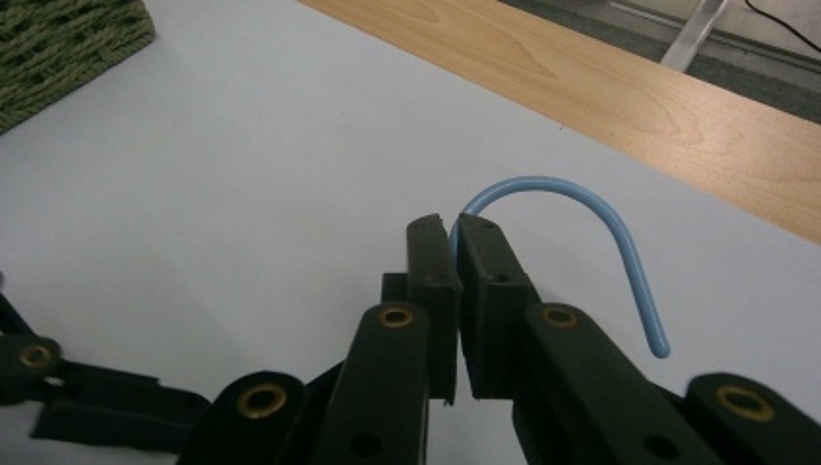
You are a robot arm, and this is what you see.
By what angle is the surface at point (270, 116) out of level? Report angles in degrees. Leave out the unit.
0
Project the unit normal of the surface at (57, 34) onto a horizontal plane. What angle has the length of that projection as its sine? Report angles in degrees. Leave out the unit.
86
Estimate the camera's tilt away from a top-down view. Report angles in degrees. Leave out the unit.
30
